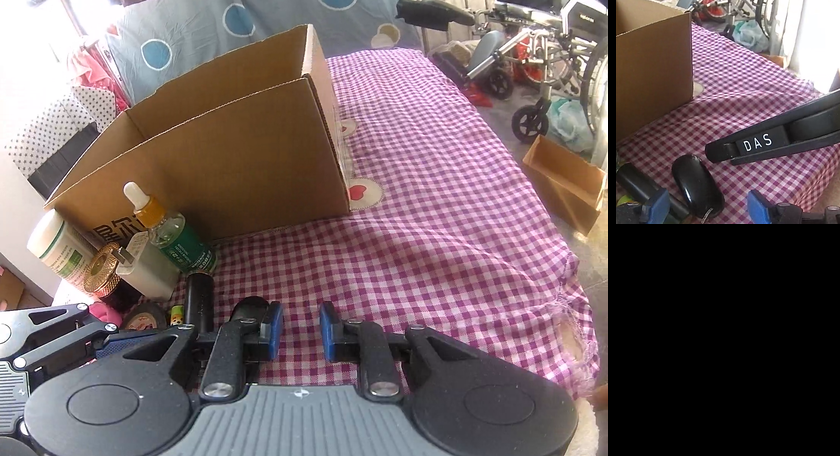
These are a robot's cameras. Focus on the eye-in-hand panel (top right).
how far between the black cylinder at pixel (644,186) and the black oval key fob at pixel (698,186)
4.1 cm

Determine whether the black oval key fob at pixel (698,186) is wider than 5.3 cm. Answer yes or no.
no

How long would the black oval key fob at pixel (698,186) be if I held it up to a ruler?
5.4 cm

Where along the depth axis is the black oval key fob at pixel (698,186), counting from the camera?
16.4 cm

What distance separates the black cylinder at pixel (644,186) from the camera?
16.5 cm

